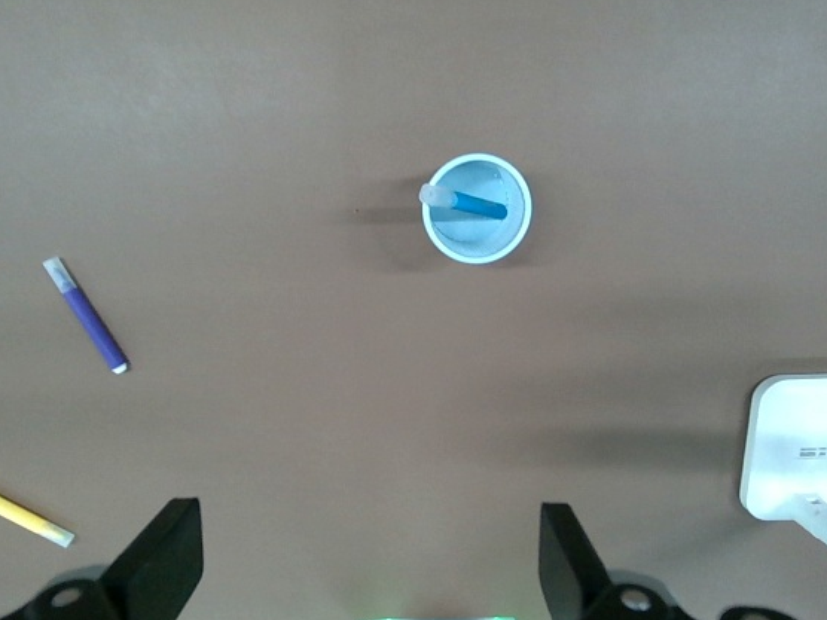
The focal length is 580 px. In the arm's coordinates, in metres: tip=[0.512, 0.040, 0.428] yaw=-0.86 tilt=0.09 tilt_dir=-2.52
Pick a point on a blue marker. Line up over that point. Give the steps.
Blue marker: at (470, 204)
Spot straight below the gripper: (402, 277)
Gap right in the picture ≈ 0.062 m
Gap up in the picture ≈ 0.076 m
Picture right, in the arm's axes = (cos(yaw), sin(yaw)) = (cos(-0.86), sin(-0.86)) = (0.652, -0.758)
Picture up, in the arm's axes = (-sin(yaw), cos(yaw)) = (0.758, 0.652)
Move = gap right × picture right + gap up × picture up = 0.062 × (0.652, -0.758) + 0.076 × (0.758, 0.652) = (0.098, 0.003) m
Goal = tip + move = (0.512, 0.040) + (0.098, 0.003) = (0.610, 0.043) m
Length of the move = √(0.098² + 0.003²) = 0.098 m
Lined up before moving (within 0.02 m)? 0.098 ≥ 0.02, so no
